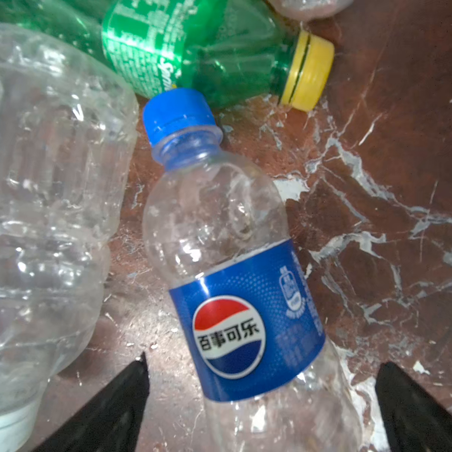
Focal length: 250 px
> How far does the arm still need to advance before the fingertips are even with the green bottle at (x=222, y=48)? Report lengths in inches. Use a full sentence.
Measured along the approach axis, the fingertips are short of the green bottle at (x=222, y=48) by 3 inches.
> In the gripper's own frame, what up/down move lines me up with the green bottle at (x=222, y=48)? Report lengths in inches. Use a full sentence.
For the arm to point straight at the green bottle at (x=222, y=48), its up/down shift in the end effector's frame is 4 inches up.
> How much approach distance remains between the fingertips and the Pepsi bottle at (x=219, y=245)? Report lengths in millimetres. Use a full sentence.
Measured along the approach axis, the fingertips are short of the Pepsi bottle at (x=219, y=245) by 20 millimetres.
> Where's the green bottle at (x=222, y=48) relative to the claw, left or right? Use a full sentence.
The side of the gripper that the green bottle at (x=222, y=48) is on is the left.
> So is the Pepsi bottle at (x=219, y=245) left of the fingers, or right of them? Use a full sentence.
In the photo, the Pepsi bottle at (x=219, y=245) is found to the left of the gripper.
